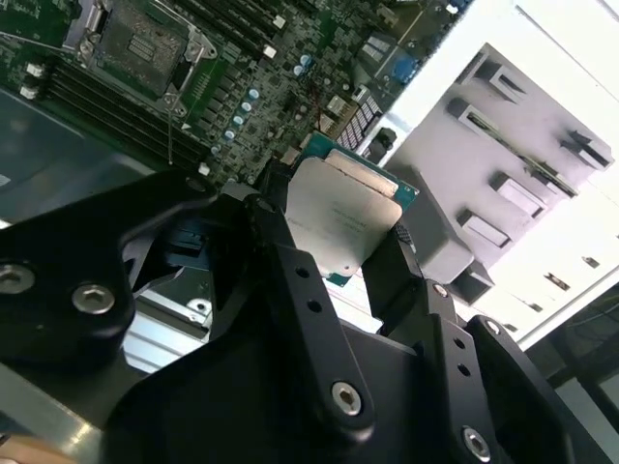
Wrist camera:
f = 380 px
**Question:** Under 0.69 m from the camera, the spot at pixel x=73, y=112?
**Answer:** Yes

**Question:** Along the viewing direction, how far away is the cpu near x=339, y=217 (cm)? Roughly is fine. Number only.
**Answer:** 14

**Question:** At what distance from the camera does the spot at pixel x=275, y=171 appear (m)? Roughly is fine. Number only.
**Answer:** 0.14

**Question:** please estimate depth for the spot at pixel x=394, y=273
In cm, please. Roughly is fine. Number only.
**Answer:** 14

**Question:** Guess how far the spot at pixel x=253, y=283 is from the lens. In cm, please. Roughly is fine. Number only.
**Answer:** 9

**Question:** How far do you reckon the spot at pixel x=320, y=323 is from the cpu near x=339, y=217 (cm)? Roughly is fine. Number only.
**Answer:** 7

